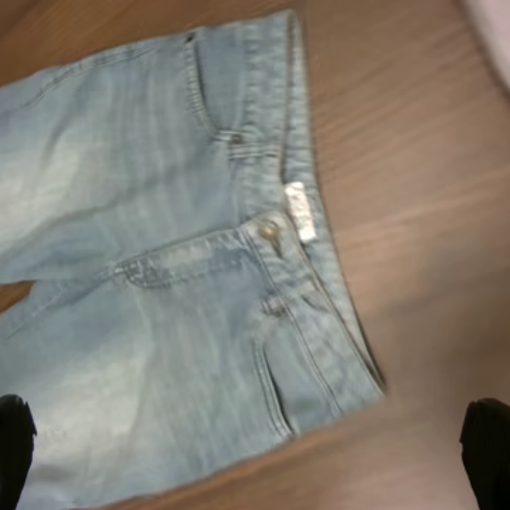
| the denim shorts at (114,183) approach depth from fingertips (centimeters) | 40.0 |
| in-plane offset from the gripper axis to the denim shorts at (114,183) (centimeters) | 14.3 to the left; 6.4 down |
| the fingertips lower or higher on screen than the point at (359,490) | higher |
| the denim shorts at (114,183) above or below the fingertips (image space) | above |
